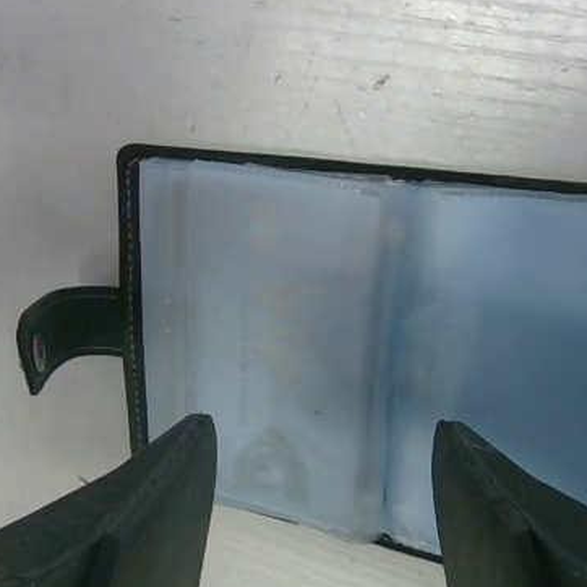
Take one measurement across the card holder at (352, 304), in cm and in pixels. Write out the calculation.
Actual size ~ 9.7 cm
Edges: (373, 538), (406, 169)
Size in pixels = sqrt((406 - 373)**2 + (538 - 169)**2) = 370 px
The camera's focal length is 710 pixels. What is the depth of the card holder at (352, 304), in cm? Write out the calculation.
Distance = focal length * actual size / size in pixels = 710 * 9.7 / 370 = 18.6 cm
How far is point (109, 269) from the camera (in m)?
0.207
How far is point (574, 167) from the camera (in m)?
0.154
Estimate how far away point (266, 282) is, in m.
0.180
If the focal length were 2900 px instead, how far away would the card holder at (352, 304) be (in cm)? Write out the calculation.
Distance = focal length * actual size / size in pixels = 2900 * 9.7 / 370 = 76.0 cm
